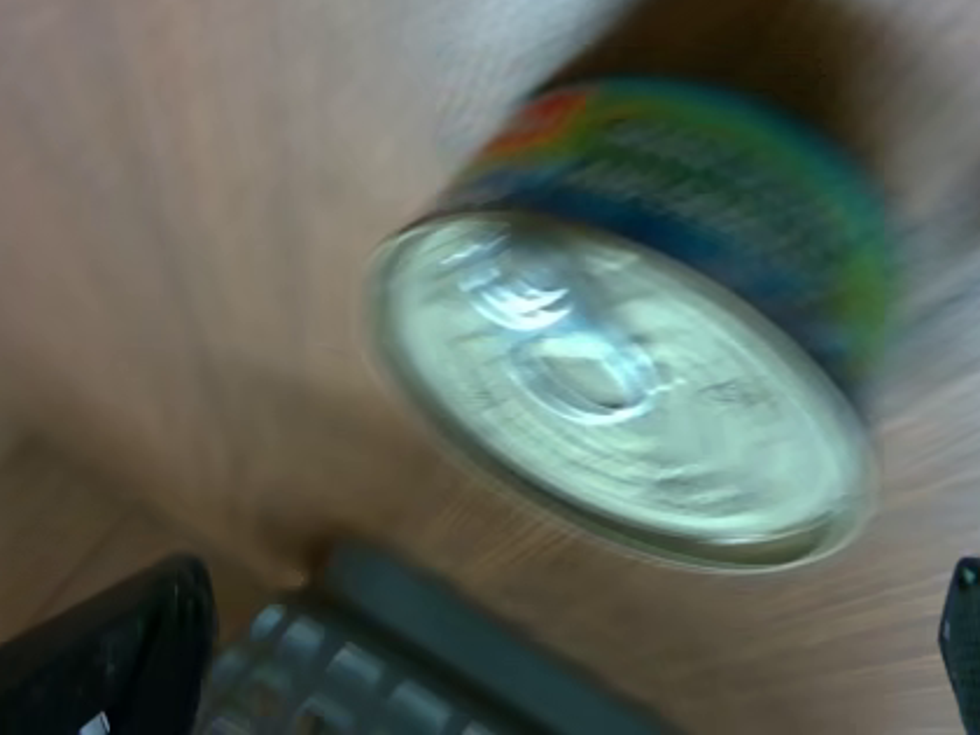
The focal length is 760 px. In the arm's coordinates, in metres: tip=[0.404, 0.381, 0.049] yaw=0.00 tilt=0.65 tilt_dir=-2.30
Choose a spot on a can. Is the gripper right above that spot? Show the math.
Can: pixel (633, 400)
Going straight down, the gripper lands at: (651, 445)
Gap right in the picture ≈ -0.003 m
Gap up in the picture ≈ 0.010 m
Picture right, in the arm's axes = (cos(yaw), sin(yaw)) = (cos(0.00), sin(0.00)) = (1.000, 0.000)
Picture up, in the arm's axes = (-sin(yaw), cos(yaw)) = (0.000, 1.000)
Move = gap right · picture right + gap up · picture up = -0.003 · (1.000, 0.000) + 0.010 · (0.000, 1.000) = (-0.003, 0.010) m
New position = tip + move = (0.404, 0.381) + (-0.003, 0.010) = (0.401, 0.391) m
Length of the move = √((-0.003)² + 0.010²) = 0.010 m
Lined up (within 0.02 m)? 0.010 < 0.02, so yes
